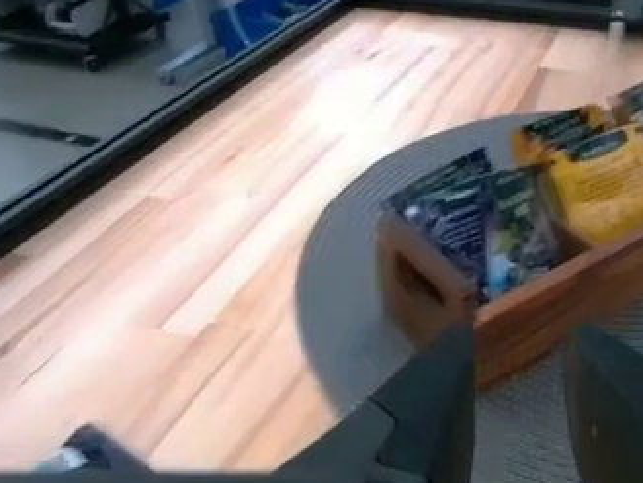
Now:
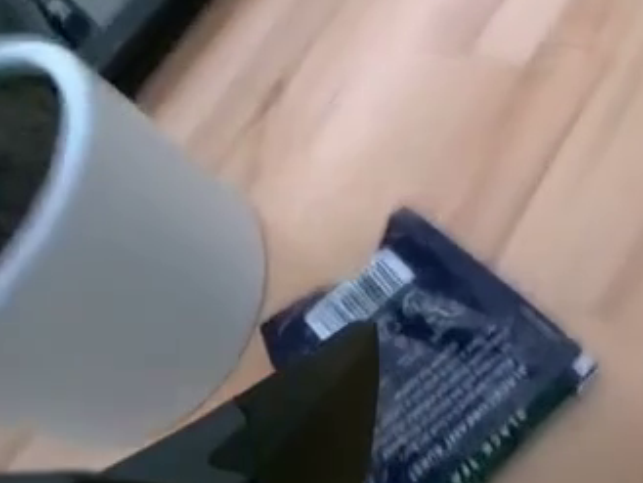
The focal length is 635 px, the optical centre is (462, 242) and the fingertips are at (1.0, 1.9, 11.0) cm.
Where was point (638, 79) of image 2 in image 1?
[260, 347]
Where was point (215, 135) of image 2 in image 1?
out of view
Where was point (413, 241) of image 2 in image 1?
[89, 445]
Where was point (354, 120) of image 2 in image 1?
[64, 368]
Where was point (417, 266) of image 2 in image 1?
[88, 458]
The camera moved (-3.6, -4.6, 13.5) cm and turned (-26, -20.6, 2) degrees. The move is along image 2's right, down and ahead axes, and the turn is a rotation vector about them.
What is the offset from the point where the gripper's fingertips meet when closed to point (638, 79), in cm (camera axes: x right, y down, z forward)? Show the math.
Same point in image 1: (260, 347)
Lens distortion: small
Corrected for the turn = (260, 347) rotated by (26, 20.6, -2) degrees = (495, 54)
Shift in x = 495 − 638 = -143 px
Pixels from centre = 495 − 462 = 33 px
Depth = (focal length × move right − pixels from centre × move ahead) ÷ shift = (635 × (-3.6) − 33 × 13.5) ÷ (-143) = (-2286 − 445.5) ÷ (-143) = -2731.5 ÷ (-143) = 19.1 cm
Right of the camera = (x − centre x) × depth ÷ focal length = (638 − 462) × 19.1 ÷ 635 = 5.3 cm
Down from the camera = (y − centre y) × depth ÷ focal length = (79 − 242) × 19.1 ÷ 635 = -4.9 cm
From the fingertips = (right, down, depth) − fingertips = (5.3, -4.9, 19.1) − (1.0, 1.9, 11.0) = (4.3, -6.8, 8.1) cm
Between the fingers? no
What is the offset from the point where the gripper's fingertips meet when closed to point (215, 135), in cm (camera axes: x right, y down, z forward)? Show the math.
Same point in image 1: out of view, so can't triangulate
Estimated depth ≈ 23.7 cm
Right of the camera = (x − centre x) × depth ÷ focal length = (215 − 462) × 23.7 ÷ 635 = -9.2 cm
Down from the camera = (y − centre y) × depth ÷ focal length = (135 − 242) × 23.7 ÷ 635 = -4.0 cm
From the fingertips = (right, down, depth) − fingertips = (-9.2, -4.0, 23.7) − (1.0, 1.9, 11.0) = (-10.2, -5.9, 12.7) cm
Between the fingers? no
